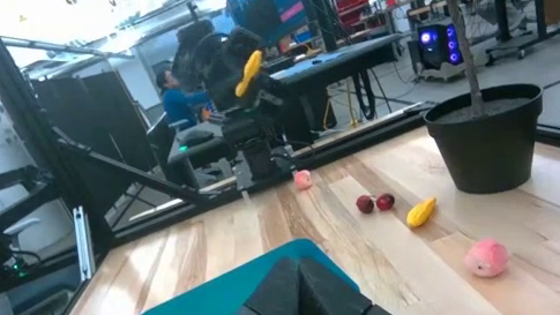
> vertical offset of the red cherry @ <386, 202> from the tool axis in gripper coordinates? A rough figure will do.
Down by 4 inches
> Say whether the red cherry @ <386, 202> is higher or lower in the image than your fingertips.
Higher
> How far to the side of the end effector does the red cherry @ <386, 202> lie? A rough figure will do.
Right by 6 inches
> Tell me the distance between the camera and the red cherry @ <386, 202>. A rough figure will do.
About 19 inches
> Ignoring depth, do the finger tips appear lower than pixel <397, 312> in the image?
No
